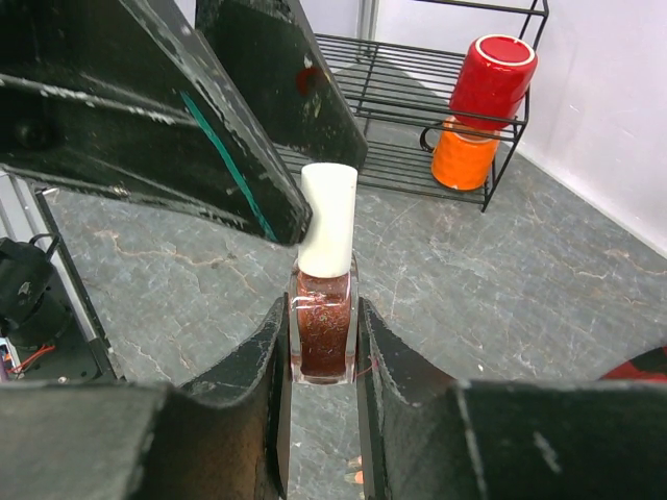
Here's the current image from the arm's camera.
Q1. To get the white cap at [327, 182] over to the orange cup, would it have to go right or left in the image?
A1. right

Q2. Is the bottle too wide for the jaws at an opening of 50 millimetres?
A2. no

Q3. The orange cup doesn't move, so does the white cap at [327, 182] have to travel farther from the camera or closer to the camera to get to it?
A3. farther

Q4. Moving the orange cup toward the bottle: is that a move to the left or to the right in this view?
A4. left

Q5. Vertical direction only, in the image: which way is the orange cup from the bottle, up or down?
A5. up

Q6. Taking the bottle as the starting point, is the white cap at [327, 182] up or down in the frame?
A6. up

